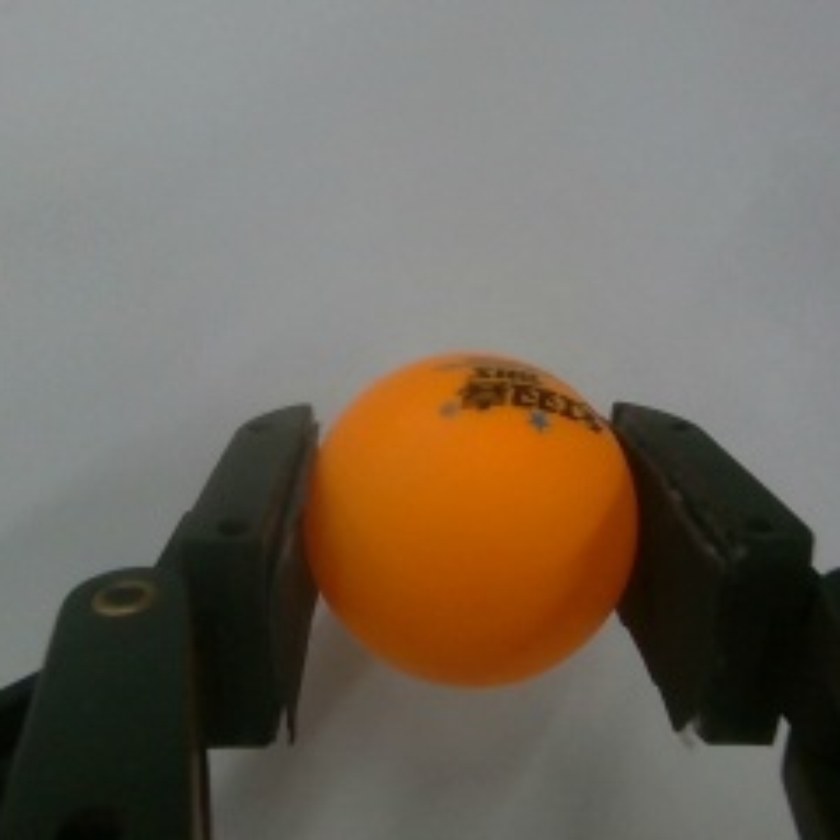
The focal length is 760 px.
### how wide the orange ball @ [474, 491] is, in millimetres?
33 millimetres

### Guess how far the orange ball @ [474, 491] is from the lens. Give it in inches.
2.6 inches

